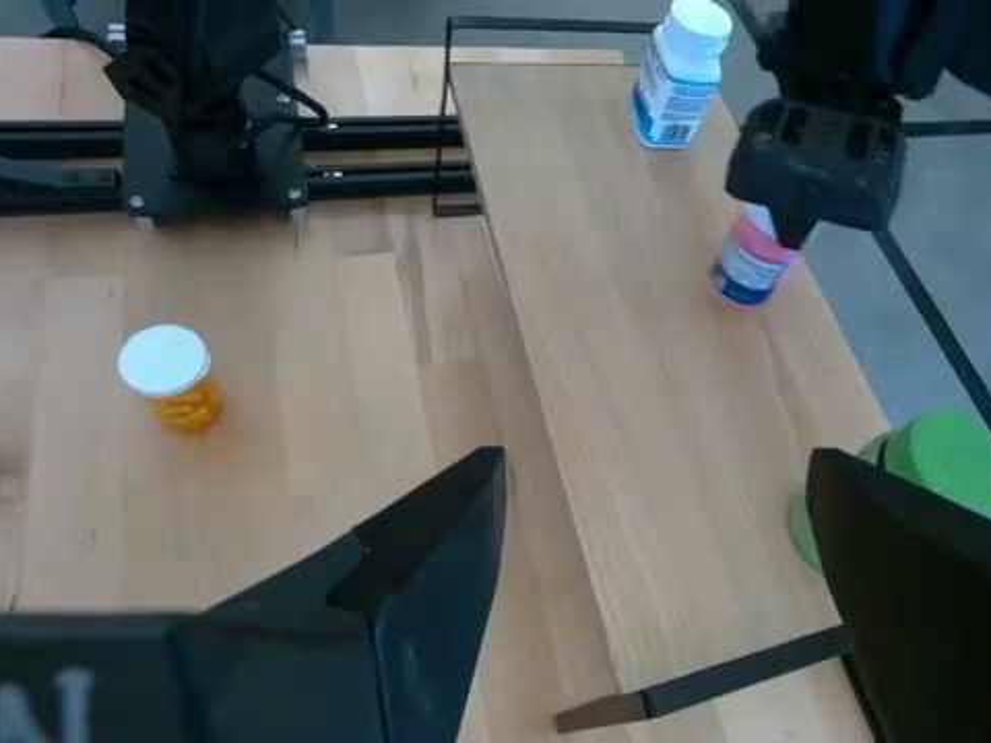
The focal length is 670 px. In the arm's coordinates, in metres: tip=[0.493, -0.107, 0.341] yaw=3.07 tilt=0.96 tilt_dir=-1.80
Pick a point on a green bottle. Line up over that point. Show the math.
Green bottle: at (958, 457)
Spot straight below the gripper: (482, 710)
Gap right in the image: about 0.158 m
Gap up in the image: about 0.066 m
Image right, in the arm's axes = (cos(yaw), sin(yaw)) = (cos(3.07), sin(3.07)) = (-0.997, 0.072)
Image up, in the arm's axes = (-sin(yaw), cos(yaw)) = (-0.072, -0.997)
Move = gap right * image right + gap up * image up = 0.158 * (-0.997, 0.072) + 0.066 * (-0.072, -0.997) = (-0.162, -0.054) m
Target = tip + move = (0.493, -0.107) + (-0.162, -0.054) = (0.331, -0.161) m
Length of the move = sqrt((-0.162)^2 + (-0.054)^2) = 0.171 m
Lined up before the move (within 0.02 m)? 0.171 >= 0.02, so no
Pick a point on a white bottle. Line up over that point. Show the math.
White bottle: at (678, 75)
Spot straight below the gripper: (482, 710)
Gap right in the image: about 0.073 m
Gap up in the image: about 0.326 m
Image right, in the arm's axes = (cos(yaw), sin(yaw)) = (cos(3.07), sin(3.07)) = (-0.997, 0.072)
Image up, in the arm's axes = (-sin(yaw), cos(yaw)) = (-0.072, -0.997)
Move = gap right * image right + gap up * image up = 0.073 * (-0.997, 0.072) + 0.326 * (-0.072, -0.997) = (-0.096, -0.320) m
Target = tip + move = (0.493, -0.107) + (-0.096, -0.320) = (0.397, -0.427) m
Length of the move = sqrt((-0.096)^2 + (-0.320)^2) = 0.334 m
Lined up before the move (within 0.02 m)? 0.334 >= 0.02, so no
